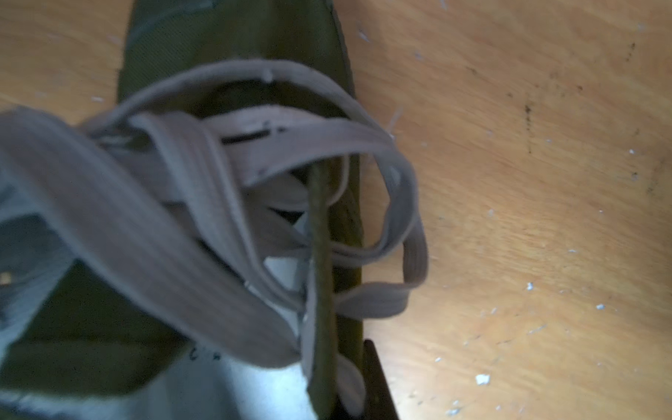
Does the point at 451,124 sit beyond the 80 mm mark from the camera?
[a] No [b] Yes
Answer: [b] Yes
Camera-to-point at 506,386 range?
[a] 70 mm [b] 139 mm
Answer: [b] 139 mm
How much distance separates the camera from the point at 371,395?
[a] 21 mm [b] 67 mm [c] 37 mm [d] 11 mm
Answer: [b] 67 mm
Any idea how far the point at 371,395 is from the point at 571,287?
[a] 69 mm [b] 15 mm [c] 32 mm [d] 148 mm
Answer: [d] 148 mm
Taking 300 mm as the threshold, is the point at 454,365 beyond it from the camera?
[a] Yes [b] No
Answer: [b] No
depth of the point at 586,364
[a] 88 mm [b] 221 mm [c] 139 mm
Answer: [c] 139 mm
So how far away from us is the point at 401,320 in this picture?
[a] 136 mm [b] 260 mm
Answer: [a] 136 mm
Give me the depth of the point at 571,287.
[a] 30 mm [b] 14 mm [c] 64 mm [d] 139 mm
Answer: [d] 139 mm
